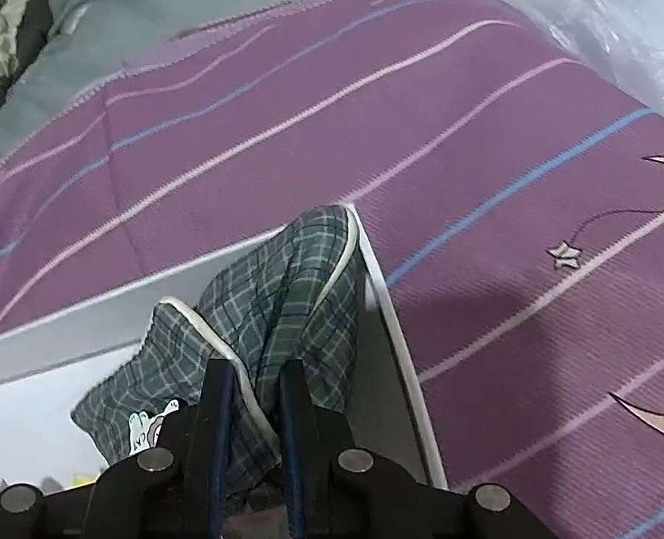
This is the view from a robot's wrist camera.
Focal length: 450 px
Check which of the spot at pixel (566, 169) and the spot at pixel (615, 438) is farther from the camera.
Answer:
spot at pixel (566, 169)
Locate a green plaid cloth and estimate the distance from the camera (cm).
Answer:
(287, 308), 12.2 centimetres
